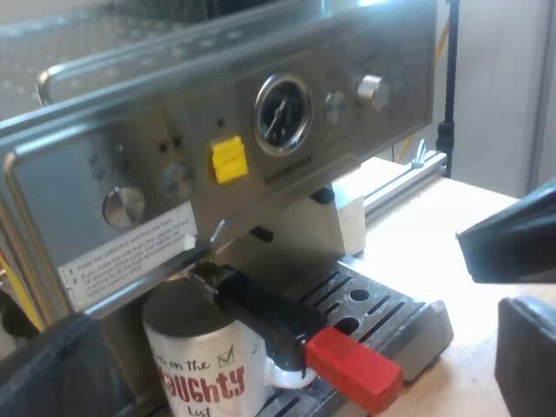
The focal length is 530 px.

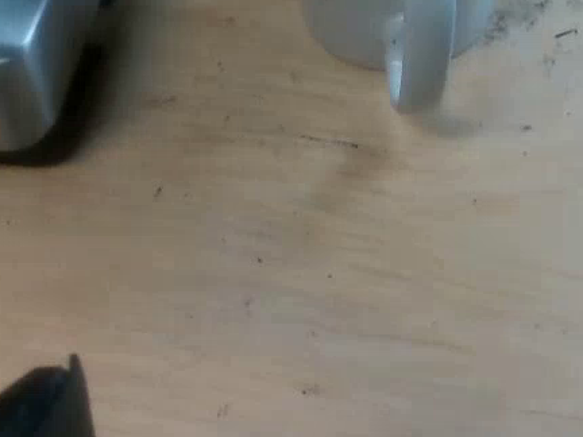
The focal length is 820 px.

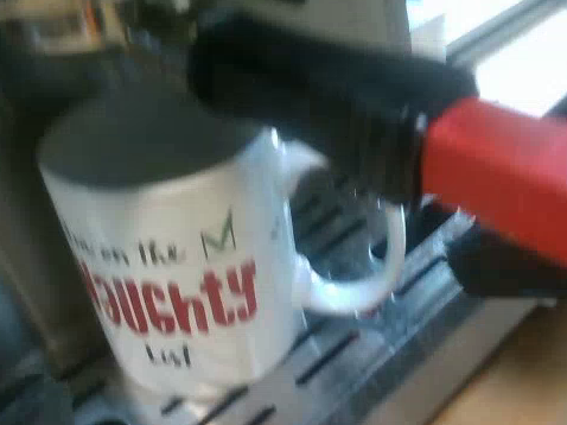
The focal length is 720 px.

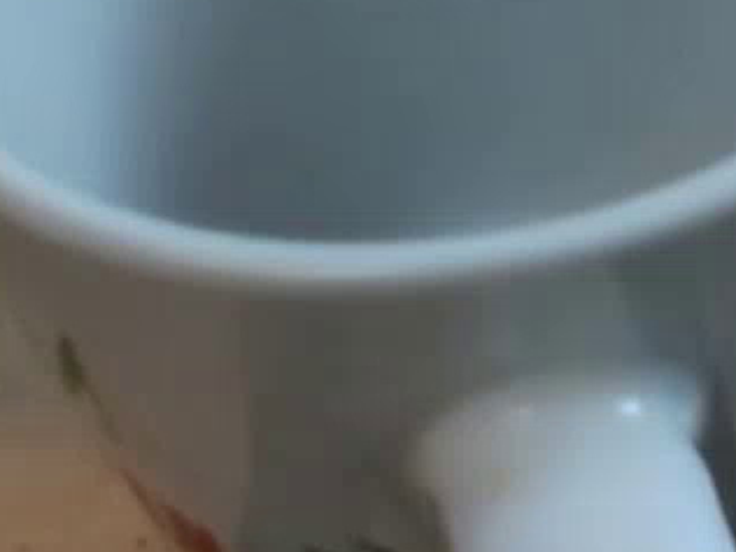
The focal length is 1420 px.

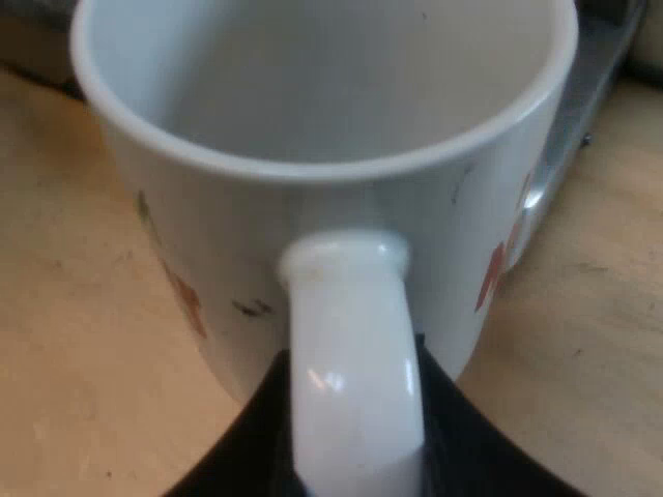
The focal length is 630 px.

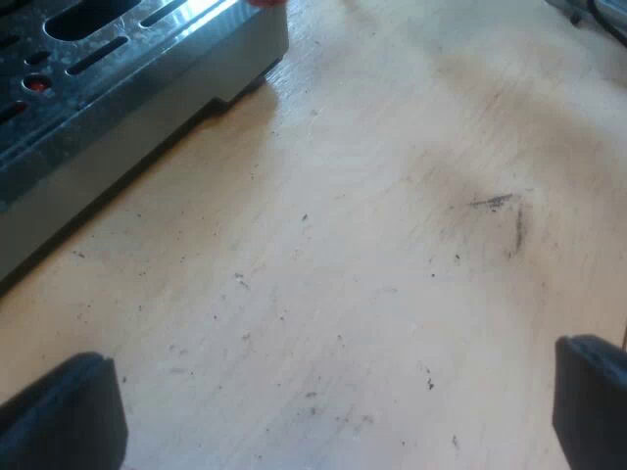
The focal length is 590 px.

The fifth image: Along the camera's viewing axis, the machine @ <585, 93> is 27.7 centimeters out.
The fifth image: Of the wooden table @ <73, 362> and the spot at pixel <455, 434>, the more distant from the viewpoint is the wooden table @ <73, 362>.
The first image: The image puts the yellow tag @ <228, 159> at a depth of 26.7 centimeters.
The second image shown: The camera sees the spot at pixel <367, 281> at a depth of 28.4 centimeters.
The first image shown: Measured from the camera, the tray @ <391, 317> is 46.8 centimeters away.
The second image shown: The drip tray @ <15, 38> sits 28.7 centimeters from the camera.
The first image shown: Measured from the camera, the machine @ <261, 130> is 28.1 centimeters away.
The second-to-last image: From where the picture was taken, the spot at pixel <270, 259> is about 9.9 centimeters away.
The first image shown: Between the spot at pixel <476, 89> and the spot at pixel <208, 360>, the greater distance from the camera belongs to the spot at pixel <476, 89>.
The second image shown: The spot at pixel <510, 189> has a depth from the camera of 29.9 centimeters.
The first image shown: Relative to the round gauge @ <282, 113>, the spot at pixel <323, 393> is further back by 12.2 centimeters.
